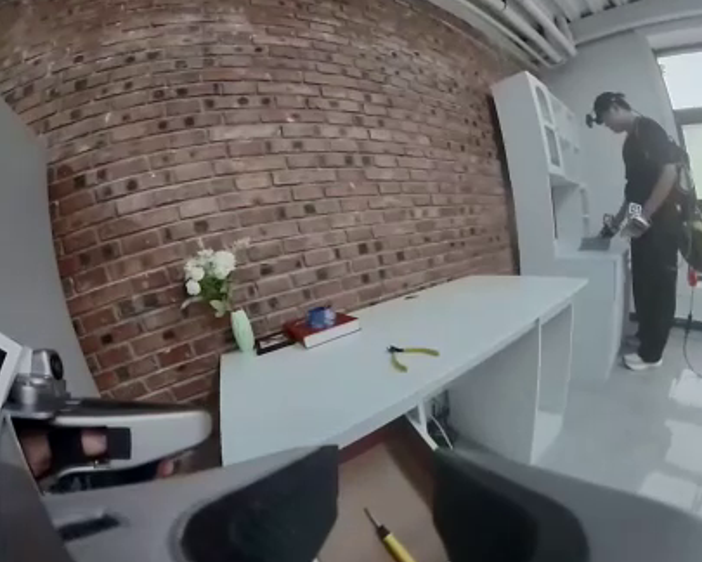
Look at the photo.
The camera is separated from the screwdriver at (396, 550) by 0.303 meters.
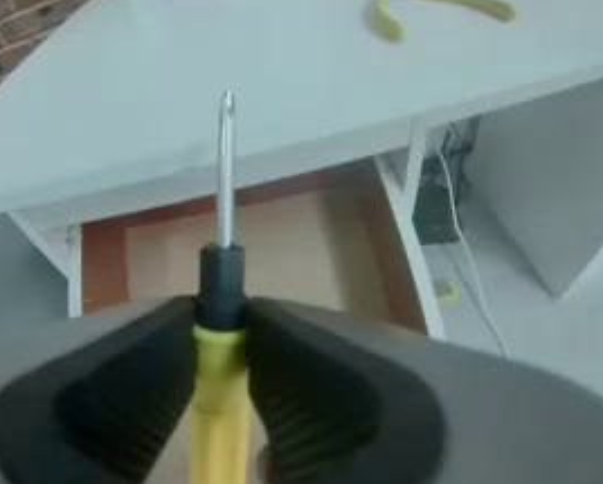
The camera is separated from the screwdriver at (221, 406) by 0.120 meters.
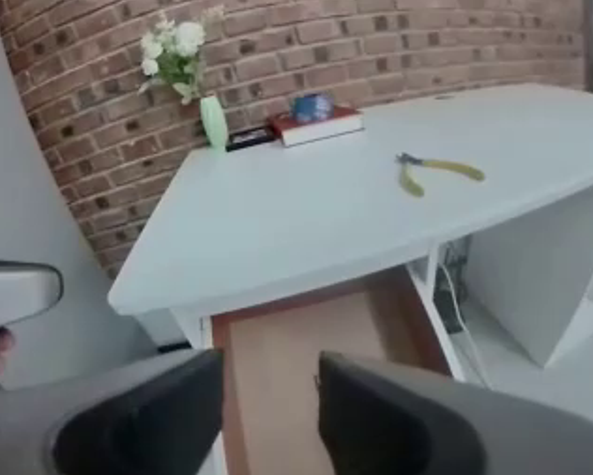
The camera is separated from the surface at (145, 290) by 0.230 meters.
